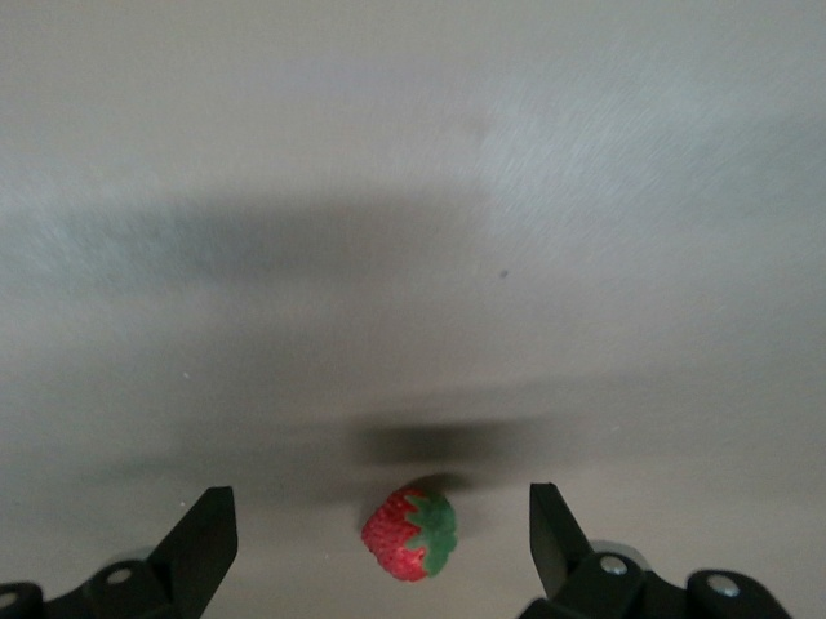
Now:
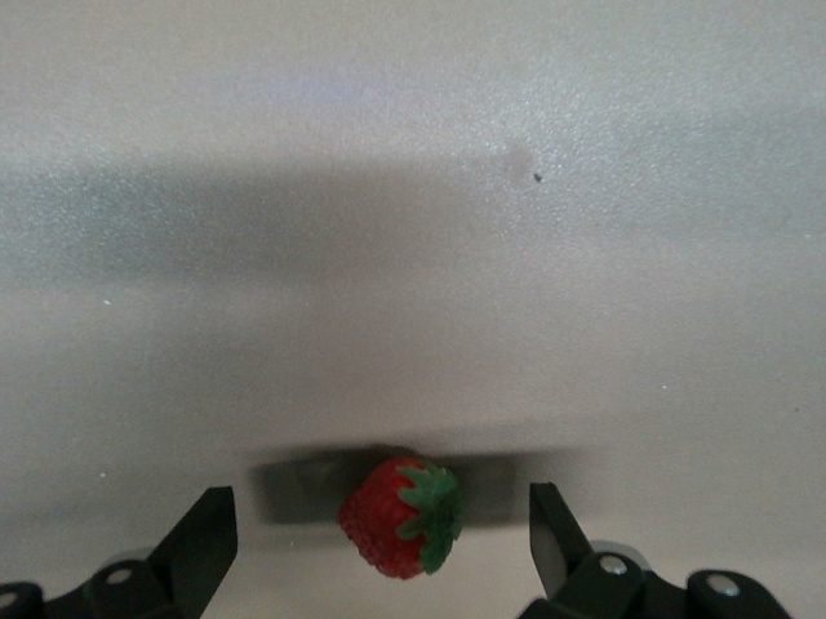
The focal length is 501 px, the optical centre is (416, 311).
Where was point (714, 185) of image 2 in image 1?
[636, 276]
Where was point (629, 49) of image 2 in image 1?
[563, 183]
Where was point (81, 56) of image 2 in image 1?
[172, 207]
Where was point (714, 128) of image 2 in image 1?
[632, 235]
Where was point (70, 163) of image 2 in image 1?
[162, 279]
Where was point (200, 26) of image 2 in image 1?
[253, 183]
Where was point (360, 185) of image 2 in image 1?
[369, 287]
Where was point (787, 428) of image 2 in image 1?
[714, 459]
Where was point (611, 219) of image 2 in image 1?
[558, 304]
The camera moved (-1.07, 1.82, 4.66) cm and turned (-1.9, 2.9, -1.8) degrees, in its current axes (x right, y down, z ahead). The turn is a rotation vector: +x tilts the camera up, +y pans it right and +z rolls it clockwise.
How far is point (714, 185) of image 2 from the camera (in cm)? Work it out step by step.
Same point in image 1: (636, 276)
Lens distortion: small
Without the rotation = (636, 276) rotated by (1.9, -2.9, 1.8) degrees = (608, 267)
Shift in x = 608 - 714 = -106 px
Pixels from centre = 608 - 416 = 192 px
Depth = (focal length * move right - pixels from centre * move ahead) / shift = (501 * (-1.07) - 192 * 4.66) / (-106) = (-536.07 - 894.72) / (-106) = -1430.79 / (-106) = 13.5 cm
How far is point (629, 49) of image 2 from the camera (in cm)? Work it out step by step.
Same point in image 1: (563, 183)
Lens distortion: small
Without the rotation = (563, 183) rotated by (1.9, -2.9, 1.8) degrees = (541, 171)
Shift in y = 171 - 49 = 122 px
Pixels from centre = 171 - 311 = -140 px
Depth = (focal length * move down - pixels from centre * move ahead) / shift = (501 * 1.82 - (-140) * 4.66) / 122 = (911.82 - (-652.4)) / 122 = 1564.22 / 122 = 12.8 cm
